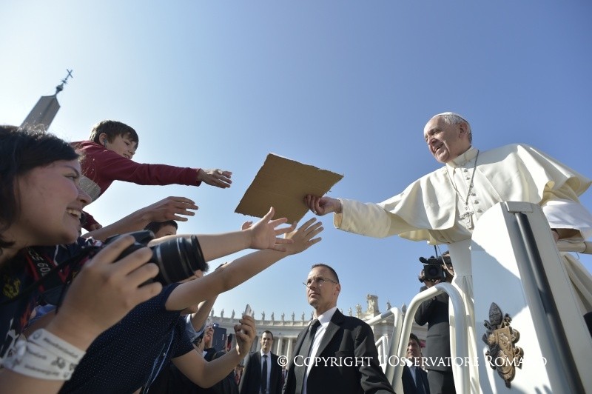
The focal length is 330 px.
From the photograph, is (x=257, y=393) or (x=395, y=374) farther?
(x=257, y=393)

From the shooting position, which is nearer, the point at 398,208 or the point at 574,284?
the point at 574,284

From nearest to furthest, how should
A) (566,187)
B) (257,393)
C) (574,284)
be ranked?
1. (574,284)
2. (566,187)
3. (257,393)

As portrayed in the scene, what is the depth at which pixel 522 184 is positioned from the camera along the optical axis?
3.05 meters

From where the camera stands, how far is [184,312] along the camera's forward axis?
2590 mm

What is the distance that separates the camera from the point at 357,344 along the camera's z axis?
3.03 metres

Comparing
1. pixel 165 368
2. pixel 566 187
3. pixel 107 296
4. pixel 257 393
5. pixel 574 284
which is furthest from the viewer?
pixel 257 393

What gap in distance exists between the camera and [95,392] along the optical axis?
1.62 meters

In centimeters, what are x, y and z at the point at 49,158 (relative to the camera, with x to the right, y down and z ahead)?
(-107, -17, 143)

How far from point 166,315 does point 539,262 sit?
6.72 ft

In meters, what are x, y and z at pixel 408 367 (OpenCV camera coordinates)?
(2.47, 3.74, 7.18)

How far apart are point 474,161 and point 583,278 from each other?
1.58m

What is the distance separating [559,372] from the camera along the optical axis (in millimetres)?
1452

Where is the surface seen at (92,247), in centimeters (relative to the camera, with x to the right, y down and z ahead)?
(-67, 17, 108)

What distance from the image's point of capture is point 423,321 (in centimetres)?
334

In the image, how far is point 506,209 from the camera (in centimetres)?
190

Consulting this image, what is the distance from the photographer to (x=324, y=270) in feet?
12.8

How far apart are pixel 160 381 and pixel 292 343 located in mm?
63040

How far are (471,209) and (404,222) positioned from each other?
754 millimetres

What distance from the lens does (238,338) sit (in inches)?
111

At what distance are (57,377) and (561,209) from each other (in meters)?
3.08

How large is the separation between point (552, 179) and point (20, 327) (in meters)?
3.69

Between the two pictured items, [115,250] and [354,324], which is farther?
[354,324]
